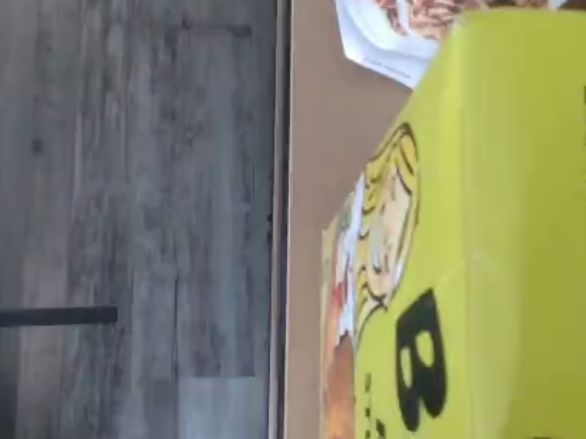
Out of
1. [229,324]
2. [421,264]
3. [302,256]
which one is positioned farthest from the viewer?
[229,324]

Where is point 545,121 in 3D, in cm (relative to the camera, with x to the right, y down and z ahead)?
(3.6, -1.4, 12.3)

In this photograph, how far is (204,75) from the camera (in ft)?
3.490

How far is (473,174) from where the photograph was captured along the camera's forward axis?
0.404 feet

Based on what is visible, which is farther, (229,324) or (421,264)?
(229,324)

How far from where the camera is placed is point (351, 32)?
0.911ft

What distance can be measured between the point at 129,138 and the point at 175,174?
6.8 centimetres

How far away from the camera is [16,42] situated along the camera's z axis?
106.5 centimetres

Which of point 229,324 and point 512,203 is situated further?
point 229,324

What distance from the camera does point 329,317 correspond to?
9.17 inches

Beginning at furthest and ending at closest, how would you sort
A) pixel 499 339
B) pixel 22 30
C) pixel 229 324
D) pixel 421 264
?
pixel 22 30
pixel 229 324
pixel 421 264
pixel 499 339

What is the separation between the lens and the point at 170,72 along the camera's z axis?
3.488 ft

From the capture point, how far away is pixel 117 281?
997 millimetres

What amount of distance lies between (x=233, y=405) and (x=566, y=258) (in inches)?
34.58

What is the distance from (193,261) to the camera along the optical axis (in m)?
1.006

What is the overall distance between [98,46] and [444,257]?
99.7 centimetres

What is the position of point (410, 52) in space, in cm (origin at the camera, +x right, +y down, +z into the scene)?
(3.5, -5.0, 26.2)

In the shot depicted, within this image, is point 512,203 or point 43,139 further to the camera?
point 43,139

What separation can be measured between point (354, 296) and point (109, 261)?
2.748 feet

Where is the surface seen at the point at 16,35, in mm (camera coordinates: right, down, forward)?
(-324, -215, 1068)

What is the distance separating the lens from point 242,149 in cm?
104.2

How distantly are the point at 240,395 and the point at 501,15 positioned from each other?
2.876ft
